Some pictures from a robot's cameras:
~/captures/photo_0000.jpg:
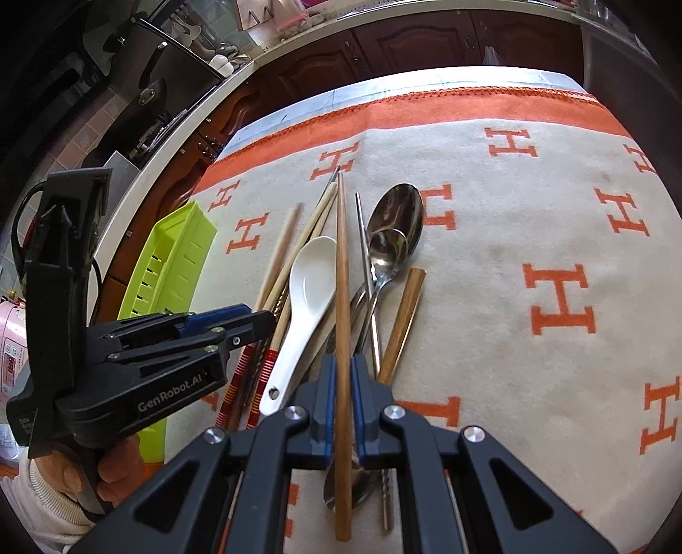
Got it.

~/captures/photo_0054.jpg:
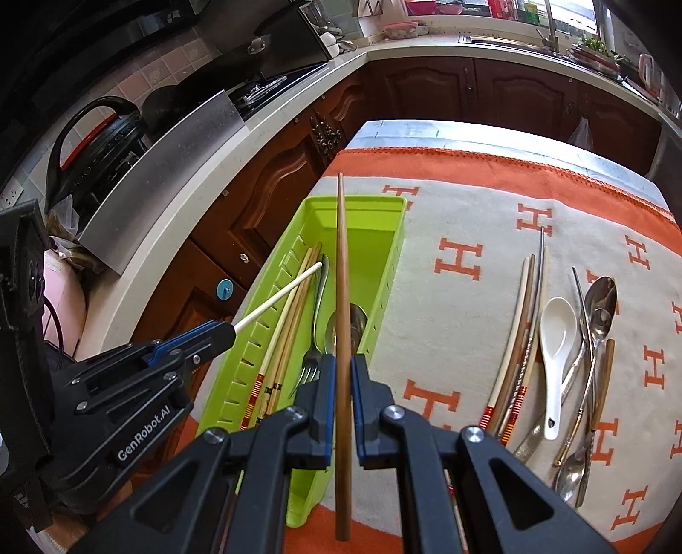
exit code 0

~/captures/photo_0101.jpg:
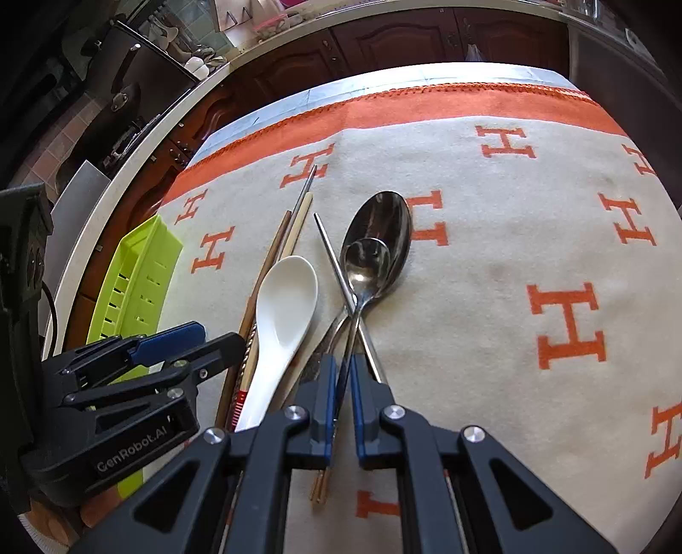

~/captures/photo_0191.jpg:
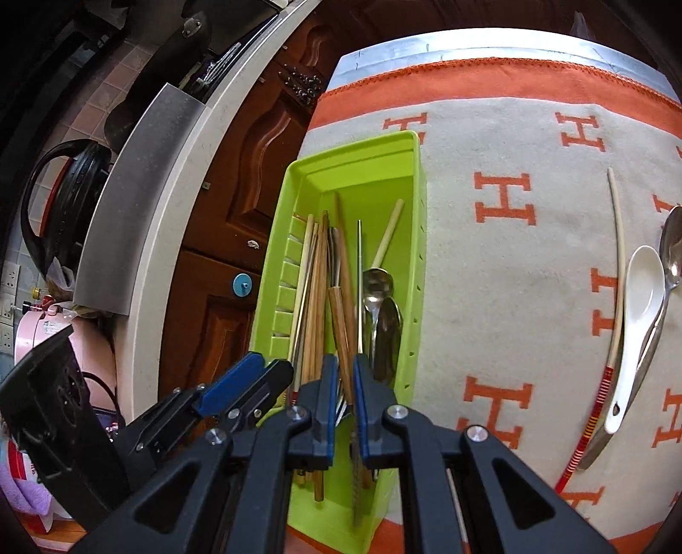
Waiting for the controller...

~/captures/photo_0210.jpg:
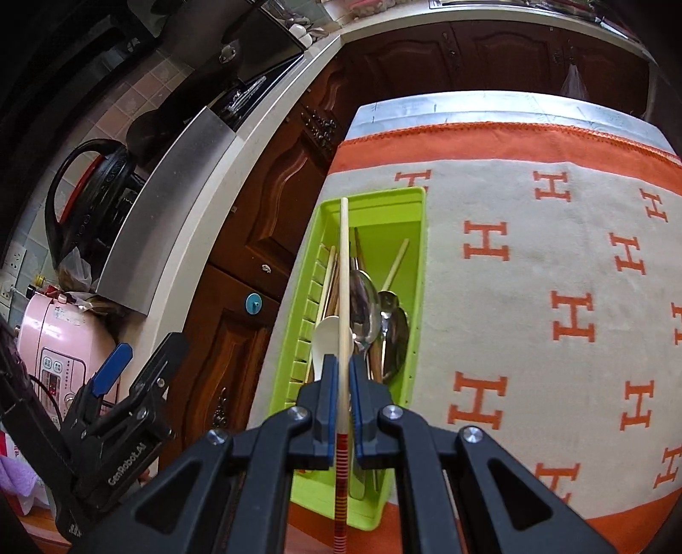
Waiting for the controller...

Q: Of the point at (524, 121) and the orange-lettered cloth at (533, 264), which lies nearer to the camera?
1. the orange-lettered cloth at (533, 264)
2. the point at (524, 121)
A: 1
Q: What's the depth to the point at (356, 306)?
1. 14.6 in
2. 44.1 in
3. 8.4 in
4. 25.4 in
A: 3
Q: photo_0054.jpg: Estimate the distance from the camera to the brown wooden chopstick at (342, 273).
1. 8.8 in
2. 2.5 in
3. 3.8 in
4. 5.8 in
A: 4
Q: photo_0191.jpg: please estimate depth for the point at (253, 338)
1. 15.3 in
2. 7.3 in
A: 2
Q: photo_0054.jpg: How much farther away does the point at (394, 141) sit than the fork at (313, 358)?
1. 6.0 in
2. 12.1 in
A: 1
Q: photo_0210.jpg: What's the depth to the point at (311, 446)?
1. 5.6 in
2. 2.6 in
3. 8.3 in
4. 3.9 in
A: 2
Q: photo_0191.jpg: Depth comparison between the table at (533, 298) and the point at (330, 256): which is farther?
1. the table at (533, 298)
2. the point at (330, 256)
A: 2
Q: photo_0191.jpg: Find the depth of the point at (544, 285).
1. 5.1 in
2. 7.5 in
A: 1
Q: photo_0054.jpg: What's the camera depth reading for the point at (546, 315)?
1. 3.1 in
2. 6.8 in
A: 2
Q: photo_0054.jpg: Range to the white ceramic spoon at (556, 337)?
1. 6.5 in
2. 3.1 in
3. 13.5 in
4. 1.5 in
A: 1
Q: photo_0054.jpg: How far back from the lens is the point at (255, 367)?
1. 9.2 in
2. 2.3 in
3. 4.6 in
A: 1
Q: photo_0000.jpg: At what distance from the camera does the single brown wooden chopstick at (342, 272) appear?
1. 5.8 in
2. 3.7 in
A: 1
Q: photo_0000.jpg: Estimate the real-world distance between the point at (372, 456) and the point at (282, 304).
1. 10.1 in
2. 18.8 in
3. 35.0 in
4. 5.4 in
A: 4
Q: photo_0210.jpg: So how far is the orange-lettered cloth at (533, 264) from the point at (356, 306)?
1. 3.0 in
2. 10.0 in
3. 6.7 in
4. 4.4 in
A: 3
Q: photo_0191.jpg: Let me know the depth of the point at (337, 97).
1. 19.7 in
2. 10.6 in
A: 2
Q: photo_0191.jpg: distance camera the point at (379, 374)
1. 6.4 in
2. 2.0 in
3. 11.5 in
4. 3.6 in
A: 1
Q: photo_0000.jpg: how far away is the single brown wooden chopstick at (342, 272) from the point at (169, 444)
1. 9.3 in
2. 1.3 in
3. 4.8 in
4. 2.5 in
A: 1
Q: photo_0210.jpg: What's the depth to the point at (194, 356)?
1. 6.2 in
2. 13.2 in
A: 2
